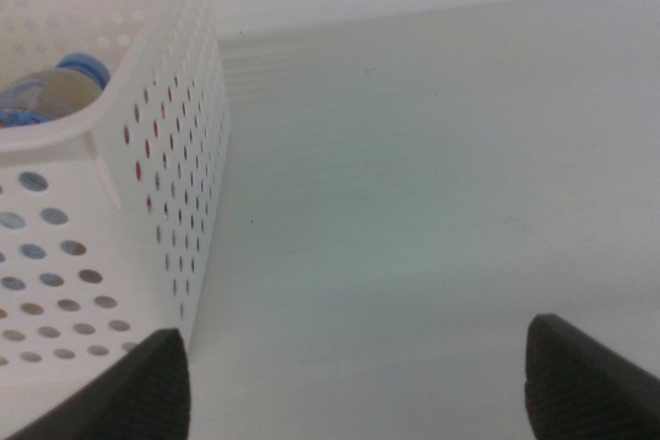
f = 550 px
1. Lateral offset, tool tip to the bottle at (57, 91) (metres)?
0.157 metres left
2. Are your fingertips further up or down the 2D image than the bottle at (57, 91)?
down
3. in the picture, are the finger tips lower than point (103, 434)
no
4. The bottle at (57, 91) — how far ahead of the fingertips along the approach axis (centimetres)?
20.2 centimetres
